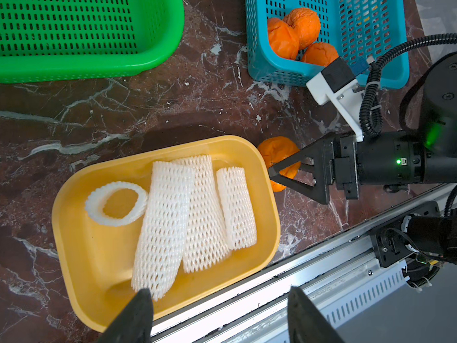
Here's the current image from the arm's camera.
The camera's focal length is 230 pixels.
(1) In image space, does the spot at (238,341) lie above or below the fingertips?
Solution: below
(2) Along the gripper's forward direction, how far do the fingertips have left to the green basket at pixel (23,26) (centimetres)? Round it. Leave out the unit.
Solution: 26
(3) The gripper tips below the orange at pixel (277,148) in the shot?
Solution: yep
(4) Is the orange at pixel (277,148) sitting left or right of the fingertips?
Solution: right
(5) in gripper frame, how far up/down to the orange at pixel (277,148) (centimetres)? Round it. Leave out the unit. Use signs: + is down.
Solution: 3
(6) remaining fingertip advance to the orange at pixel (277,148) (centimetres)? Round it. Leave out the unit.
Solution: 24
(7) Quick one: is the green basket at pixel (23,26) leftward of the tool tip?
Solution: yep
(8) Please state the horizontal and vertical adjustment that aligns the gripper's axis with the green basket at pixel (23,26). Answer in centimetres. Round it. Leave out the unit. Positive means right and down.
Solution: (-24, -11)
